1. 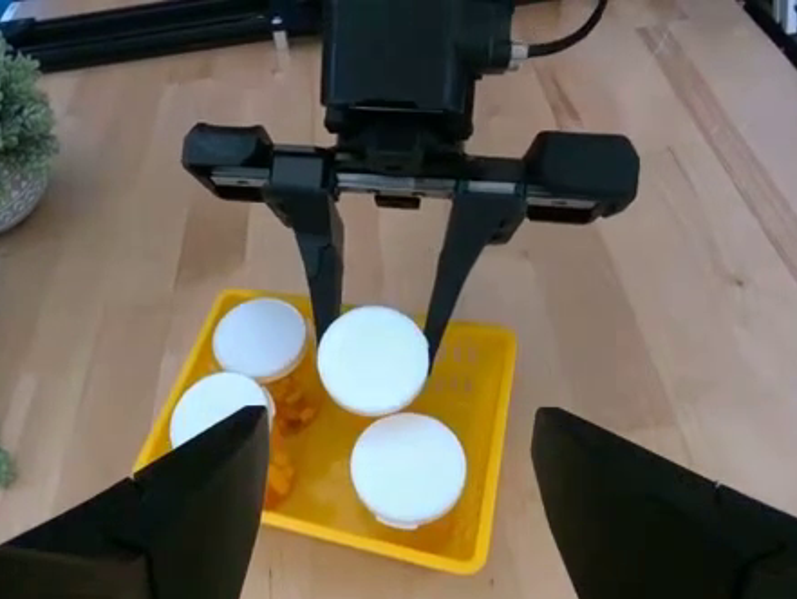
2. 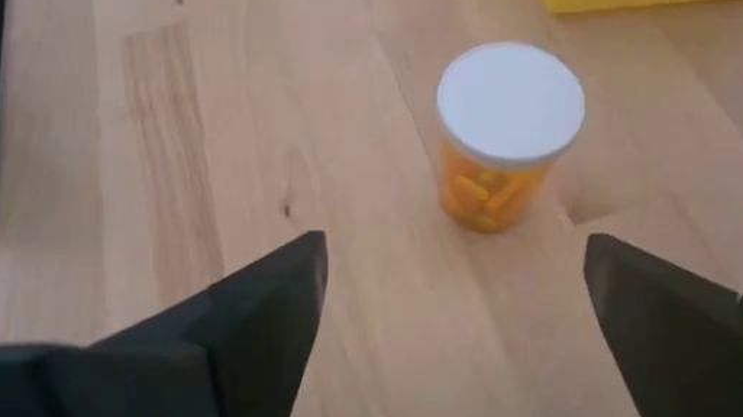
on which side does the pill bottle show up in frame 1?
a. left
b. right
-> a. left
